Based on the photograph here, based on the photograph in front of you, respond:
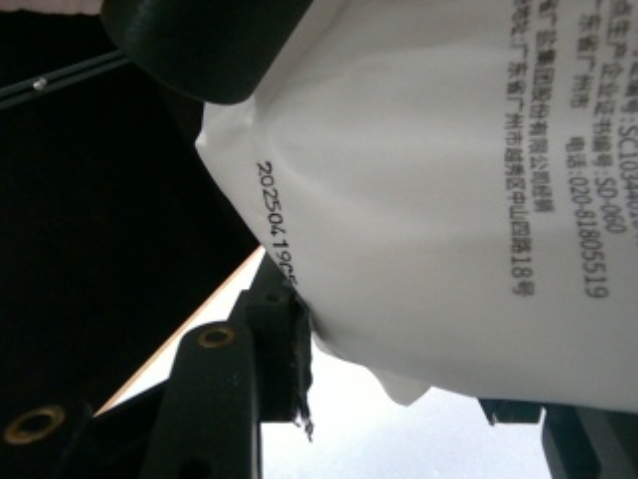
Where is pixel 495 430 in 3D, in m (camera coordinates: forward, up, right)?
(0.204, -0.092, 0.085)

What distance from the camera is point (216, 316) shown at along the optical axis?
44.2 cm

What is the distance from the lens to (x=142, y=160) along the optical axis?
1.12 m

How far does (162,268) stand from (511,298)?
3.700 ft

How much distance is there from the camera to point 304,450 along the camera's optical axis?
24.9 cm

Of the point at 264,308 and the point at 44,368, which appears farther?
the point at 44,368

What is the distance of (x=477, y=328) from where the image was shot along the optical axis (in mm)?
64

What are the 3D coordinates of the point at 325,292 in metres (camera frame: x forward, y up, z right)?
(0.078, -0.009, 0.001)

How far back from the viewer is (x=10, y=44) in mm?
945

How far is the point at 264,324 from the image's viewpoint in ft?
0.26

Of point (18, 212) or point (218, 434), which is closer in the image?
point (218, 434)

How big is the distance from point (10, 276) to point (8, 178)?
19.3cm

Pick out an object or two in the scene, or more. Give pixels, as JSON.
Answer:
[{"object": "white printed plastic pouch", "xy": [539, 200]}]

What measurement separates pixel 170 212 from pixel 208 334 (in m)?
1.14

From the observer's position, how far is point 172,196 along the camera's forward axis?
1168mm

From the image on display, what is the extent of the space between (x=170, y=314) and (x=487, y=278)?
3.672 feet

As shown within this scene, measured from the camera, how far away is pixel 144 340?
3.382 feet

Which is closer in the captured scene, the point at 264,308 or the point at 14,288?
the point at 264,308
